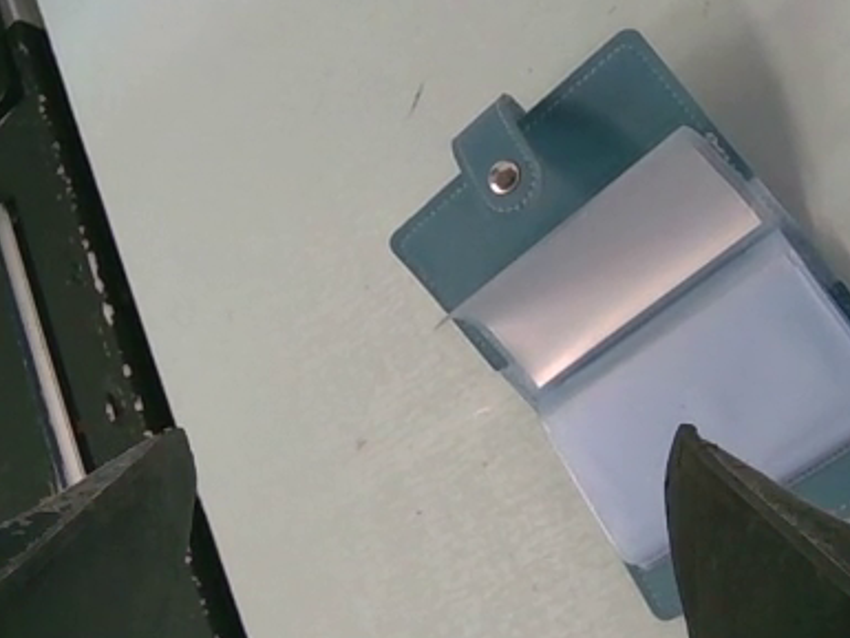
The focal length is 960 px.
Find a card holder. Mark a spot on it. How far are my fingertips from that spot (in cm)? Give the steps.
Where the fingertips would meet: at (426, 457), depth ~ 14.9 cm
Card holder: at (619, 266), depth ~ 29.8 cm
Forward = object depth - fingertip depth = 29.8 - 14.9 = 14.9 cm
Right of the fingertips ~ 5.9 cm
Down from the fingertips ~ -4.3 cm
Straight-line distance = sqrt(forward**2 + right**2 + down**2) = sqrt(14.9**2 + 5.9**2 + (-4.3)**2) = 16.6 cm
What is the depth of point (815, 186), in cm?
28.8
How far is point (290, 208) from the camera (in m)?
0.395
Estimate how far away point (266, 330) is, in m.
0.400
